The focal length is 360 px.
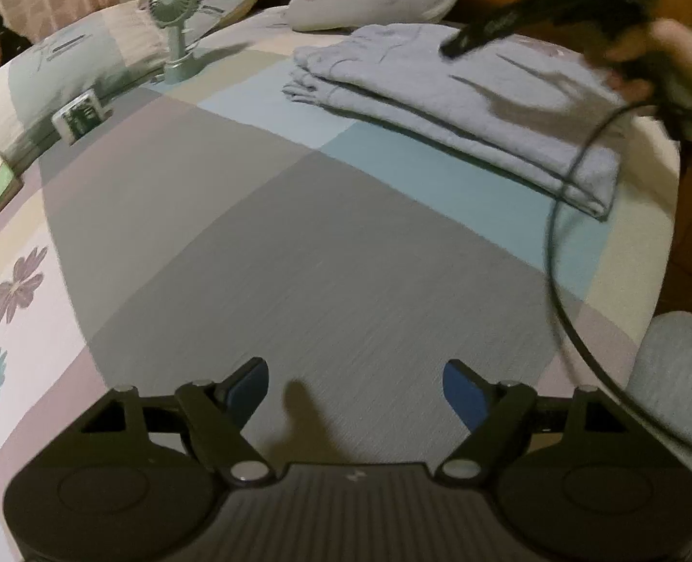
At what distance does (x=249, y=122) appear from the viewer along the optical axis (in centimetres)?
34.7

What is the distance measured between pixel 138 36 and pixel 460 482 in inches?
31.79

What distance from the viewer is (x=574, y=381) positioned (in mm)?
160

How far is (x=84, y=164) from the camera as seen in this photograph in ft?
1.245

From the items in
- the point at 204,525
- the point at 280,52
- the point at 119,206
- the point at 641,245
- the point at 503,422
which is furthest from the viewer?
the point at 280,52

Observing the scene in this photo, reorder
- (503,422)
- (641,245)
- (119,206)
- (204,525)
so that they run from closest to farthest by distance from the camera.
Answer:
1. (204,525)
2. (503,422)
3. (641,245)
4. (119,206)

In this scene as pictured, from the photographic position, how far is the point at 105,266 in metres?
0.253

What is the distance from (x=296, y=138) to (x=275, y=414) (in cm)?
24.3

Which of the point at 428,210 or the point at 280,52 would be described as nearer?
the point at 428,210

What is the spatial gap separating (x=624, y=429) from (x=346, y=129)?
313 mm

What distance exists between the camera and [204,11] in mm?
683

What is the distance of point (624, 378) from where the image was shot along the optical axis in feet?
0.510

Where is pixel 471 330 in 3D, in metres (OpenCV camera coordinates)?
(0.068, 0.027, 0.186)

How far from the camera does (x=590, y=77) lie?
288 mm

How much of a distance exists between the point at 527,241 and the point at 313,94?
10.54 inches

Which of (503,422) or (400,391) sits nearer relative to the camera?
(503,422)

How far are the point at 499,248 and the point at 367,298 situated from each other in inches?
3.62

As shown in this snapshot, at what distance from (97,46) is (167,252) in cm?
59.2

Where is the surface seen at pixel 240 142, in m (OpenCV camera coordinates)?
(-0.104, -0.136, 0.325)

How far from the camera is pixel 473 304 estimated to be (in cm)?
19.5

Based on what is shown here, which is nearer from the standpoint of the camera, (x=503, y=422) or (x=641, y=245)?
(x=503, y=422)

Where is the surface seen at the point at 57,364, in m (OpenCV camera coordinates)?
(-0.219, 0.063, 0.202)

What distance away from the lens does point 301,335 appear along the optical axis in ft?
0.647
